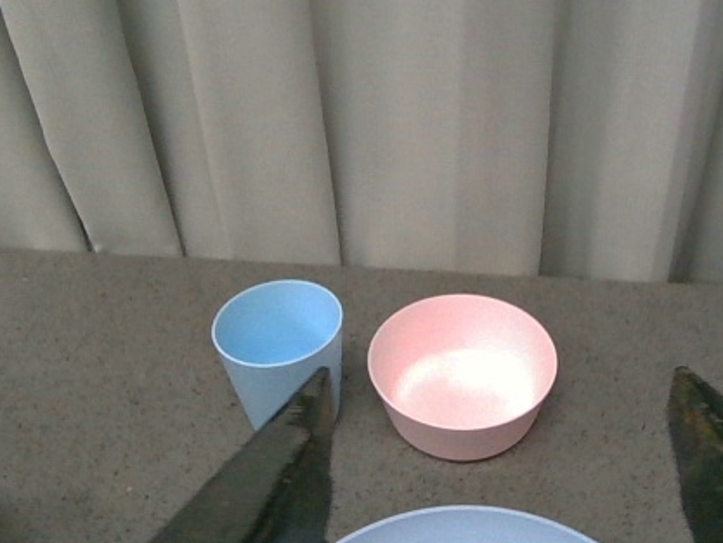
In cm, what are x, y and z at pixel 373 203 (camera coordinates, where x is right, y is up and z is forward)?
(1.1, 5.6, 57.2)

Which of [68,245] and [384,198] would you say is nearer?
[384,198]

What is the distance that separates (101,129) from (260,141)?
0.125 m

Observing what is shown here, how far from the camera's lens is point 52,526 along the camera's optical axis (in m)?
0.423

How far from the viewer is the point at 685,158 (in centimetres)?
50.4

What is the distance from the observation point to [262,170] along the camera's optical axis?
21.61 inches

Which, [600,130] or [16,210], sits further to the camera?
[16,210]

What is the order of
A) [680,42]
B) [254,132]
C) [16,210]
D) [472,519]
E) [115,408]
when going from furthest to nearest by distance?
[16,210], [254,132], [115,408], [680,42], [472,519]

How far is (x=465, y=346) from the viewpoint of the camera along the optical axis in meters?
0.492

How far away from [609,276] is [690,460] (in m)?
0.517

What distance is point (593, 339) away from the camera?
50.9 centimetres

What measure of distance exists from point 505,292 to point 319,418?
1.609 feet

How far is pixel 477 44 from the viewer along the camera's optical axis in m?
0.457

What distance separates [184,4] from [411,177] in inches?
8.09

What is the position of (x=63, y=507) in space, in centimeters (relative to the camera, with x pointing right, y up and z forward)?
(-17.4, -13.8, 43.3)

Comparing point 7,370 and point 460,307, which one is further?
point 7,370

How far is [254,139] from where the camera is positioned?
53.0 cm

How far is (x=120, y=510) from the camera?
42.6 centimetres

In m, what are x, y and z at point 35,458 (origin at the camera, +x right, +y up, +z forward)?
(-0.204, -0.118, 0.464)

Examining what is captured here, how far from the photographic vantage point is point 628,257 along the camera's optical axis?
1.838 ft

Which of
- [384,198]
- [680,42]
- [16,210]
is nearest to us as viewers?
[680,42]

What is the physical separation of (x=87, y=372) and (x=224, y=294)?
4.66 inches

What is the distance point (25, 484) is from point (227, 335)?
0.155 meters
